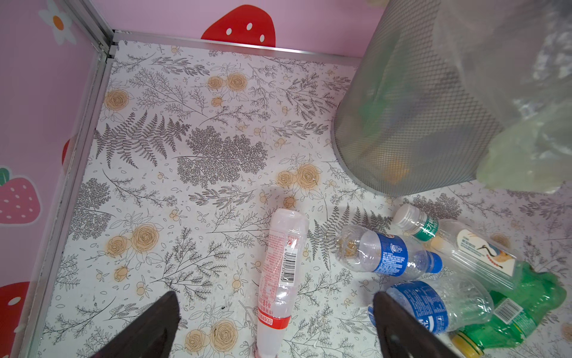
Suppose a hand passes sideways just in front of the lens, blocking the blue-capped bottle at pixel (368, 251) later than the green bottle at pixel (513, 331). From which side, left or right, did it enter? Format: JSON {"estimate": "right"}
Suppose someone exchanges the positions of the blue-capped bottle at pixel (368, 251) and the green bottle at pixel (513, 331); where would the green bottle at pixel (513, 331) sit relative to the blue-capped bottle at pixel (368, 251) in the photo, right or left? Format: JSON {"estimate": "left"}
